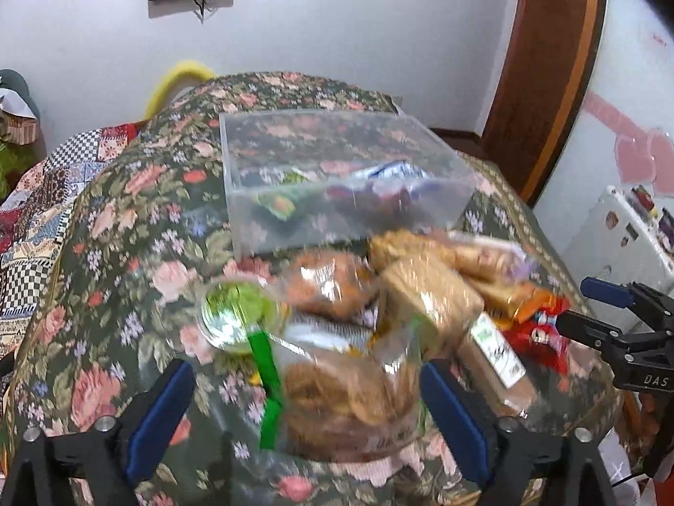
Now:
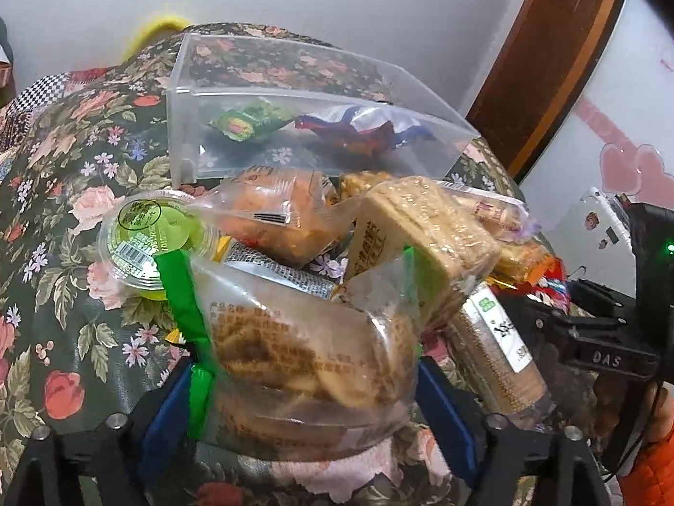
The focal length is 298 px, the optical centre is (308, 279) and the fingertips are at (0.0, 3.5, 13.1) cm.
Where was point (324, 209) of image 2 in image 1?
[357, 283]
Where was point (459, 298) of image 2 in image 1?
[456, 338]
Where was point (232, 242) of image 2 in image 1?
[293, 309]
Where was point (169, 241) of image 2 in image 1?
[248, 314]
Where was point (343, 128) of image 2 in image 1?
[367, 194]
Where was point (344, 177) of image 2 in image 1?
[371, 239]
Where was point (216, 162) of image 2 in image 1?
[267, 235]
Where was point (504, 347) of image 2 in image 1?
[498, 368]
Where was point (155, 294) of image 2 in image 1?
[238, 350]
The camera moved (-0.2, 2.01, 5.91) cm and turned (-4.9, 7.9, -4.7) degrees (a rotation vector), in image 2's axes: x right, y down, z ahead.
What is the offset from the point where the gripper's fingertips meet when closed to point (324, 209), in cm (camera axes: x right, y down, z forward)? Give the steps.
Match in image 1: (357, 283)
Lens distortion: small
With the camera's turn undone = (357, 283) rotated by (4.9, -7.9, 4.7) degrees = (316, 260)
Shift in y = 260 - 209 = 51 px
Pixels from centre = 260 - 279 = -19 px
Depth = (focal length × move down - pixels from centre × move ahead) / shift = (298 × 2.01 - (-19) × 5.91) / 51 = (598.98 - (-112.29)) / 51 = 711.27 / 51 = 13.9 cm
Right of the camera = (x - centre x) × depth / focal length = (324 - 308) × 13.9 / 298 = 0.7 cm
Down from the camera = (y - centre y) × depth / focal length = (209 - 279) × 13.9 / 298 = -3.3 cm
Offset = (right, down, depth) - fingertips = (0.7, -3.3, 13.9) - (0.0, 3.5, 13.1) = (0.7, -6.8, 0.8) cm
Is that point where the fingertips would close? no
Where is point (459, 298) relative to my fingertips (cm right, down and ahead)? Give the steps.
Match in image 1: (456, 338)
Lens distortion: too large to triangulate
Estimated depth ≈ 11.7 cm
Right of the camera ≈ 6.5 cm
Down from the camera ≈ 0.8 cm
Offset = (right, down, depth) - fingertips = (6.5, 0.8, 11.7) - (0.0, 3.5, 13.1) = (6.5, -2.7, -1.4) cm
Is that point where the fingertips would close? no
